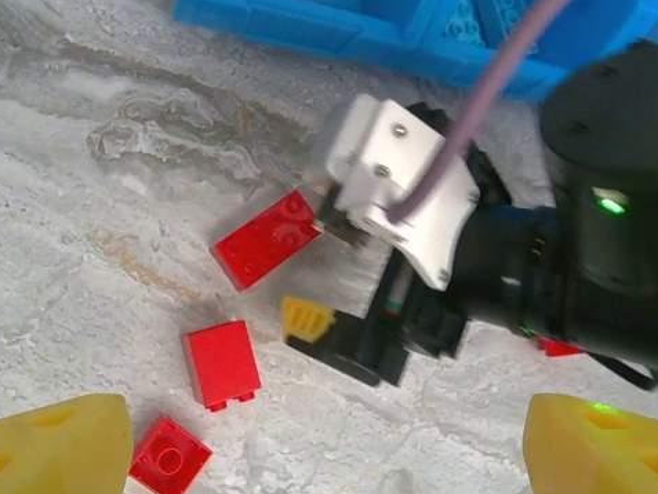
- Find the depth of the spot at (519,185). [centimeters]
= 43.7
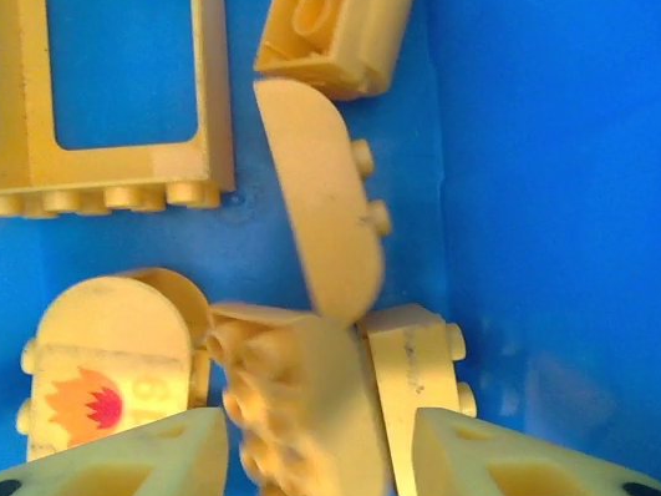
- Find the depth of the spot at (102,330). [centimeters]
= 11.8
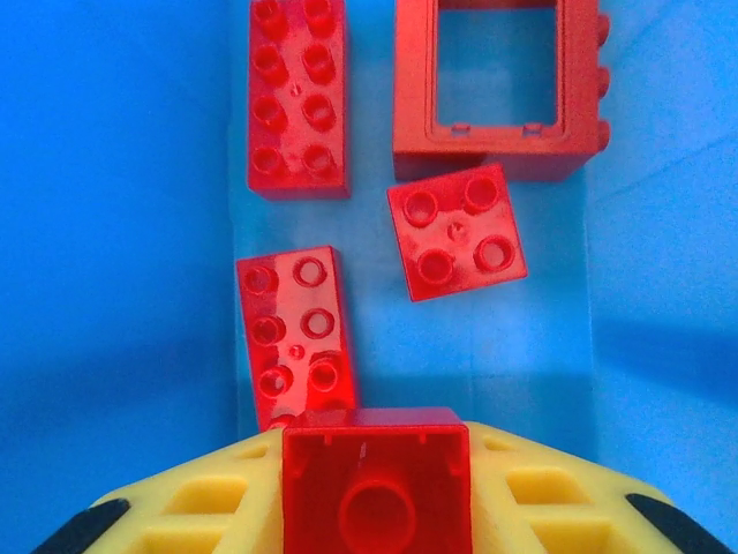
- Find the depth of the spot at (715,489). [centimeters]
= 9.6
